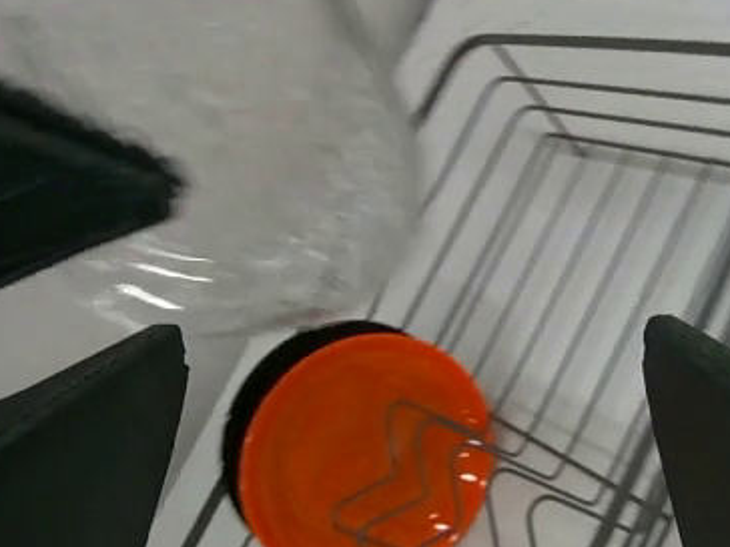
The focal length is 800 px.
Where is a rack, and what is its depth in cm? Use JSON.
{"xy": [626, 179], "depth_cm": 52.3}
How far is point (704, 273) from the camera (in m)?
0.45
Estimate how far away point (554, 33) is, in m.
0.64
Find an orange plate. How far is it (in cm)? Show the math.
Pixel: (353, 509)
Edge pixels: (247, 521), (484, 403)
Size in the image = √((484 − 247)² + (521 − 403)²) = 265 px
True size ≈ 14.9 cm
Distance from the camera = focal length × true size / size in the image = 800 × 14.9 / 265 = 45.0 cm
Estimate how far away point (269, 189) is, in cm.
21.6
